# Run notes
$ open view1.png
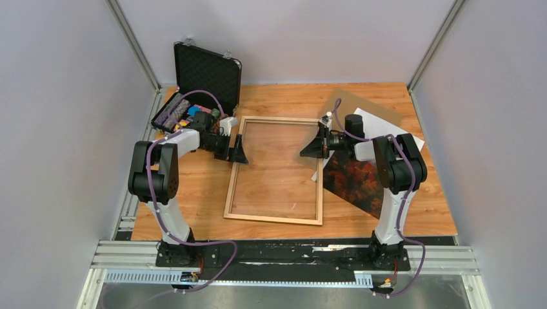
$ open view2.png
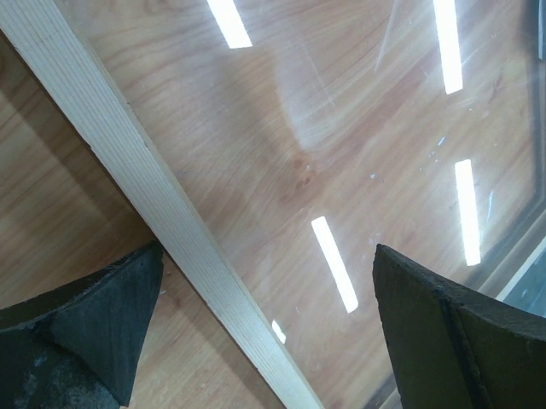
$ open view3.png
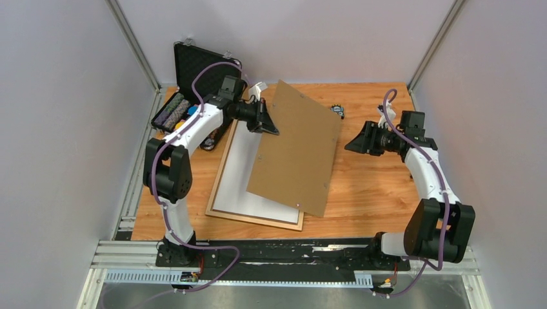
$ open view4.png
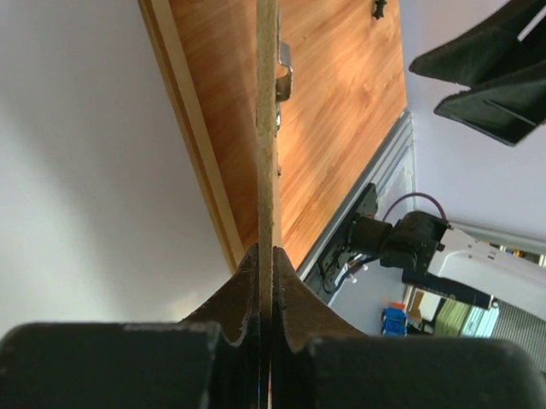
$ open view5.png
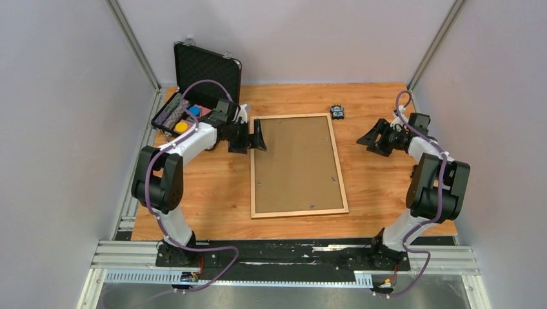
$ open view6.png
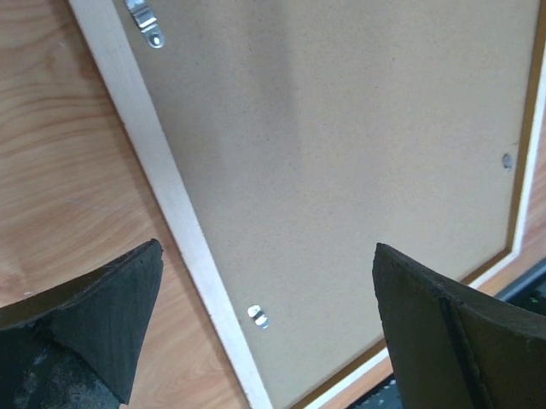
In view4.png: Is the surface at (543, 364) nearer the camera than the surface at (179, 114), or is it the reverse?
The surface at (179, 114)
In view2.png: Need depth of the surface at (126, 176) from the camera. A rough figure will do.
About 13cm
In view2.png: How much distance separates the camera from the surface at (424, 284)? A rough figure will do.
About 10cm
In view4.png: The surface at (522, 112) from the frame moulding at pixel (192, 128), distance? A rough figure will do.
About 27cm
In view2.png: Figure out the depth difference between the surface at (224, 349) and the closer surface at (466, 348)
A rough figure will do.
About 11cm
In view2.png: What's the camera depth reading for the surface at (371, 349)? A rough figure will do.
About 26cm
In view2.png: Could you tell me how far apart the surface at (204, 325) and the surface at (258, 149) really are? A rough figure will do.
About 9cm
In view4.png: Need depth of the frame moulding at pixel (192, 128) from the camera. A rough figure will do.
About 31cm
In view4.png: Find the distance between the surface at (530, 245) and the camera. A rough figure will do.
About 81cm
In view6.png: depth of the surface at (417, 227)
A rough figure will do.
About 32cm
